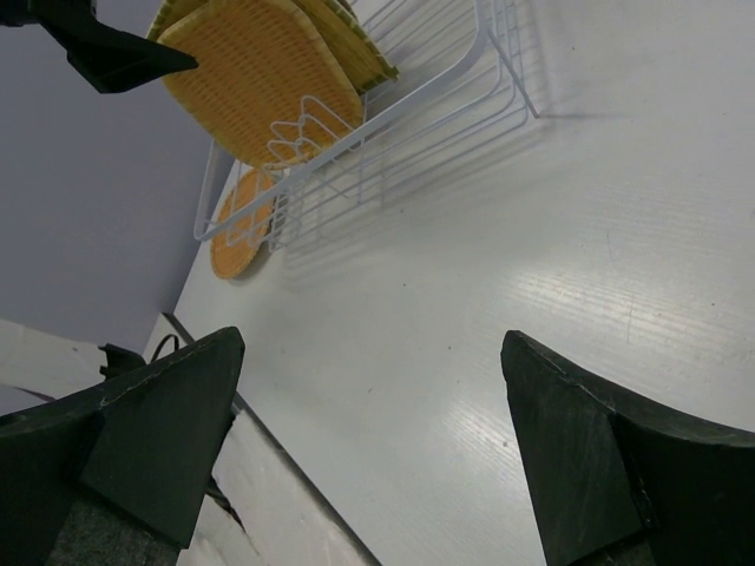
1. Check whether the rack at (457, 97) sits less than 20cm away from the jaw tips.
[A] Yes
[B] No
[B] No
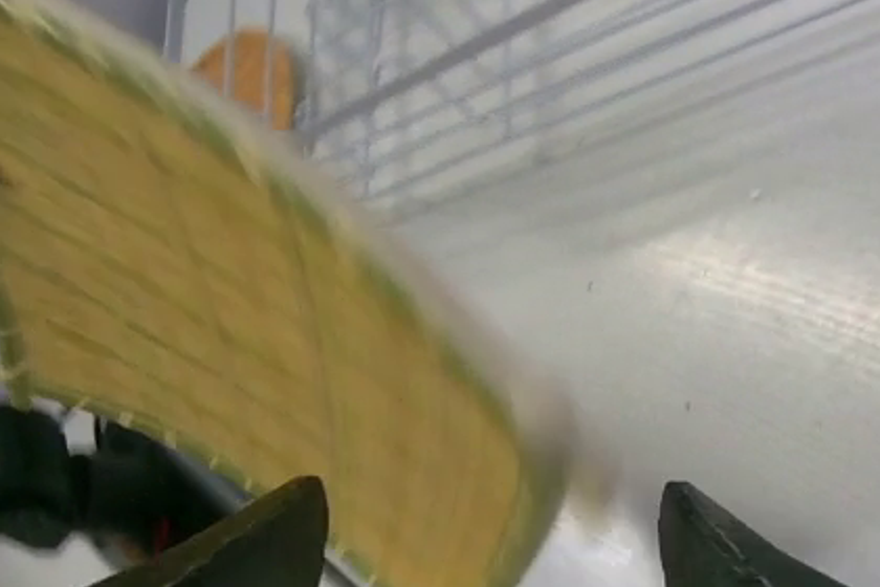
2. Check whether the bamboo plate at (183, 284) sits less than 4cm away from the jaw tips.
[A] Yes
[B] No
[B] No
